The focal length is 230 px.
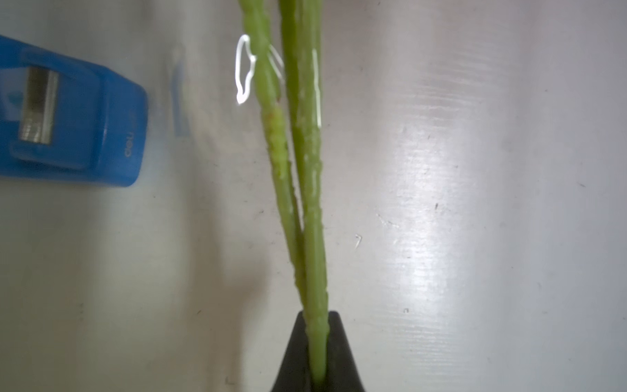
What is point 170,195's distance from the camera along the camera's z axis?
0.428 feet

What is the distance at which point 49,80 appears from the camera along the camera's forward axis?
0.087 m

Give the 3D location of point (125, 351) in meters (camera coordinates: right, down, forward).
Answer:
(-0.104, 0.080, 0.130)

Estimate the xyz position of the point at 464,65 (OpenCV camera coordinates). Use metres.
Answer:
(0.096, -0.078, 0.145)

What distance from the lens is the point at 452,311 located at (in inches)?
5.79

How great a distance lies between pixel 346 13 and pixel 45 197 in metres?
0.191

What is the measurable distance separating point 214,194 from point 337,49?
4.20 inches

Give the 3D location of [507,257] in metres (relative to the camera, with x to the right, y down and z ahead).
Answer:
(0.128, 0.038, 0.150)

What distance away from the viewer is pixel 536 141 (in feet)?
0.492

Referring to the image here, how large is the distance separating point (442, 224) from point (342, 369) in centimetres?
11.2

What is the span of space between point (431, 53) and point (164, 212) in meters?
0.181

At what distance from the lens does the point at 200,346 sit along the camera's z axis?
0.134 meters

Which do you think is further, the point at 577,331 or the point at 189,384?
the point at 577,331

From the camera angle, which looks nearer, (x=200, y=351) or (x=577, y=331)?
(x=200, y=351)

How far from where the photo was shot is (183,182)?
0.131 metres

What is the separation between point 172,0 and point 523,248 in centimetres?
25.6

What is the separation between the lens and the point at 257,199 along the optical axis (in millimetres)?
135

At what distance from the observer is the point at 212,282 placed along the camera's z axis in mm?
133

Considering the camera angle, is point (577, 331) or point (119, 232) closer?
point (119, 232)

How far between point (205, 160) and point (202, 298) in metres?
0.073

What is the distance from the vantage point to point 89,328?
0.129m
